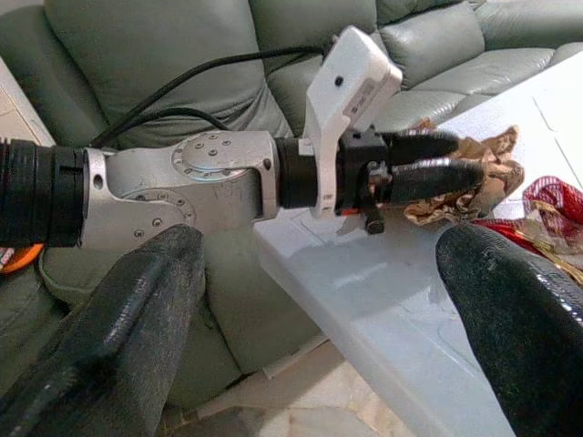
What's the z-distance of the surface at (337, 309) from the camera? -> 24.2 cm
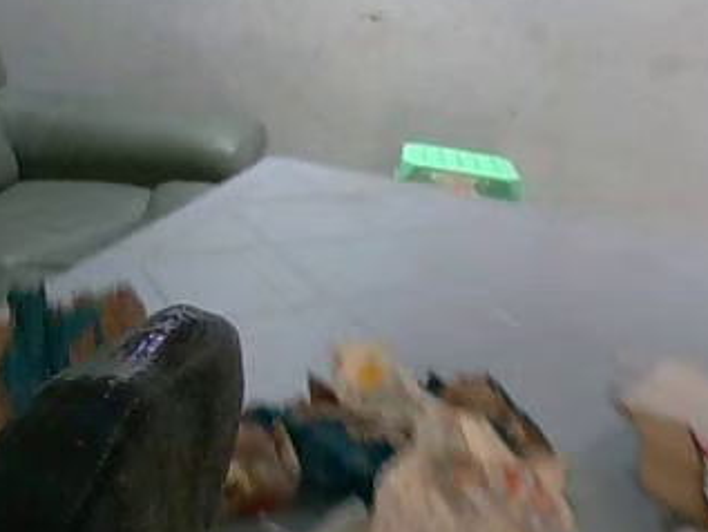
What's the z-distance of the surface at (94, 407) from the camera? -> 7.6 cm
